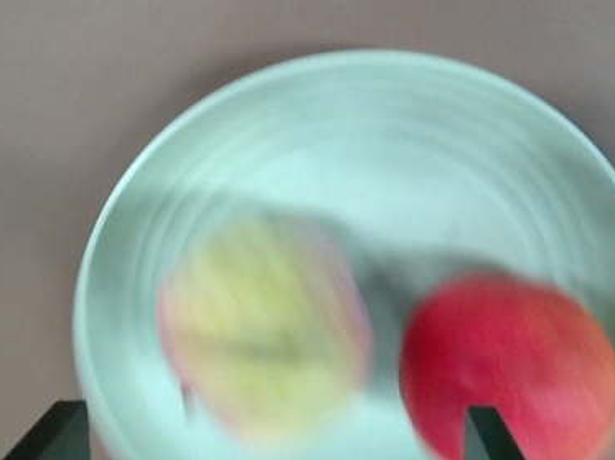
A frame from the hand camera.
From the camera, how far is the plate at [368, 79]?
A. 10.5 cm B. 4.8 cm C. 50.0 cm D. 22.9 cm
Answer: D
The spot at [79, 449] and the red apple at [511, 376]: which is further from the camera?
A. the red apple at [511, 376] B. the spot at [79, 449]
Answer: A
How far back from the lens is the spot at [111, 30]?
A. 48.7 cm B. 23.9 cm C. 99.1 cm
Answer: B
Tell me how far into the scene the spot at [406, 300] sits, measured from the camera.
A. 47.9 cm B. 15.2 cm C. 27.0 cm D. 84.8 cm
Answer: C
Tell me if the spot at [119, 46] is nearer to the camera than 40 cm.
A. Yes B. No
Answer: A
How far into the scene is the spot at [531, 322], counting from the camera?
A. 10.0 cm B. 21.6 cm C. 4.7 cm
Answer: B
